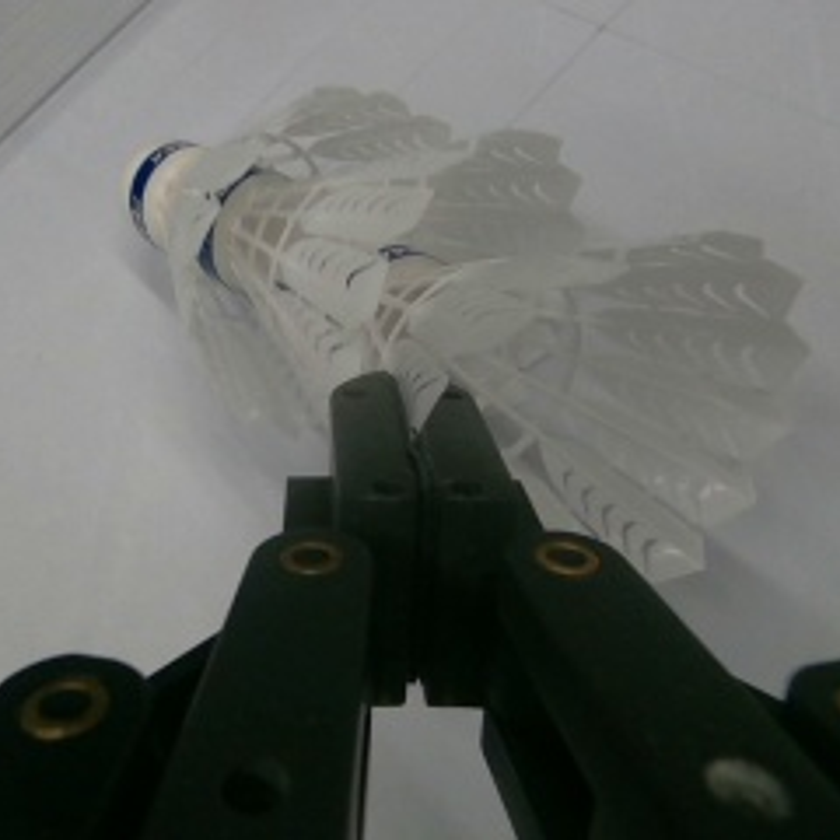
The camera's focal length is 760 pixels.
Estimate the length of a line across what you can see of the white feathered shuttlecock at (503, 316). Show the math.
True size ≈ 14.1 cm
Edge pixels: (133, 166), (782, 430)
Apparent size = √((782 − 133)² + (430 − 166)²) = 701 px
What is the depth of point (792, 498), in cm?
13.1
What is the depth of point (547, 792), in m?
0.065
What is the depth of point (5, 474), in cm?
17.9
